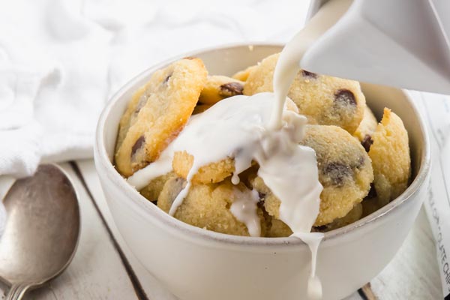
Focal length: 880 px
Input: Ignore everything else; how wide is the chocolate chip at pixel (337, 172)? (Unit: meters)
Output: 0.010 m.
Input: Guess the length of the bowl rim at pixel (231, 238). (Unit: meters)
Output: 0.110 m.
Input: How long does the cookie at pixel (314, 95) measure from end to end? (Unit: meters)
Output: 0.046 m.
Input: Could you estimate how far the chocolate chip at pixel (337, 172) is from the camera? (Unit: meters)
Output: 0.304 m.
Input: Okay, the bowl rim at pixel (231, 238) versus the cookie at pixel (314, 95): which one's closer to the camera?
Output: The bowl rim.
